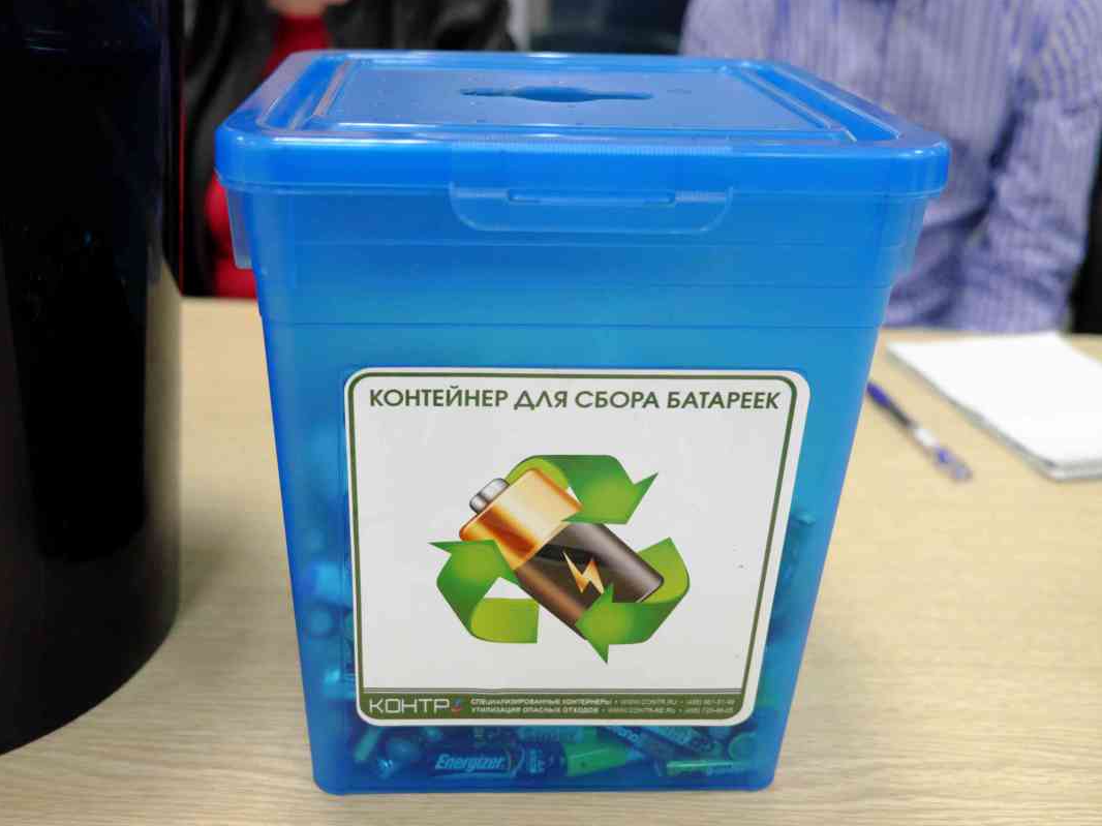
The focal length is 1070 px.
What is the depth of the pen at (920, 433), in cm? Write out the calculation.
Opposite edges: (866, 388), (968, 480)
Physical span across the line of sight ≈ 9.2 cm
Span in pixels = sqrt((968 - 866)^2 + (480 - 388)^2) = 137 px
Distance from the camera = focal length * physical span / span in pixels = 1070 * 9.2 / 137 = 71.9 cm
